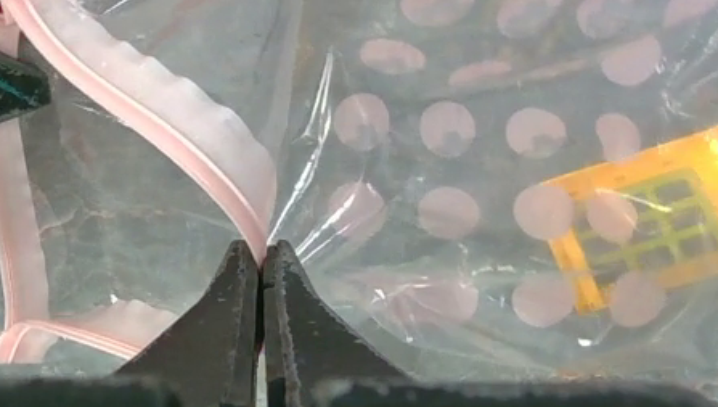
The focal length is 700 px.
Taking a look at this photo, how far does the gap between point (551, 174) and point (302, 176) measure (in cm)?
13.1

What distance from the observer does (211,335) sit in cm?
9.2

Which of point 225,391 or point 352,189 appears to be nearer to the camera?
point 225,391

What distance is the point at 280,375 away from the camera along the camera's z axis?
0.270 ft

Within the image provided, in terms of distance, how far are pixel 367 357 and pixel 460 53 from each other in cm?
32.7

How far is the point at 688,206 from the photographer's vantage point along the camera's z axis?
1.216 ft

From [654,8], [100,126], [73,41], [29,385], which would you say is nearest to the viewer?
[29,385]

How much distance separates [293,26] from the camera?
1.340ft

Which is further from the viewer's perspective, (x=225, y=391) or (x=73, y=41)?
(x=73, y=41)

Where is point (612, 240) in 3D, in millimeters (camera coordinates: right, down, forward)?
(126, 18, 369)

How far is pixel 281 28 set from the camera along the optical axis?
41.0 cm

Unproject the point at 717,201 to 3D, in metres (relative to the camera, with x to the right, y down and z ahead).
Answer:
(0.177, -0.001, 0.371)

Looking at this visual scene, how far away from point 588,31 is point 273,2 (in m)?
0.179

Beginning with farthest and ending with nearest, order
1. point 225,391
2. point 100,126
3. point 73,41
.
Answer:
1. point 100,126
2. point 73,41
3. point 225,391

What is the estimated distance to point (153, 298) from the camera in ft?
1.291

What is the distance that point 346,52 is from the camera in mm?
400

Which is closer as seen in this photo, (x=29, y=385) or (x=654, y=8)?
(x=29, y=385)

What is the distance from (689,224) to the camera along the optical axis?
0.369 meters

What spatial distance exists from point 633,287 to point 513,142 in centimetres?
9.3

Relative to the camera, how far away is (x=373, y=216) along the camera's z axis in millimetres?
377

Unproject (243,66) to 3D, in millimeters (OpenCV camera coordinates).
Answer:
(-70, -82, 408)

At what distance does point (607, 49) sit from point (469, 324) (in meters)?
0.164

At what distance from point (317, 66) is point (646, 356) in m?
0.228
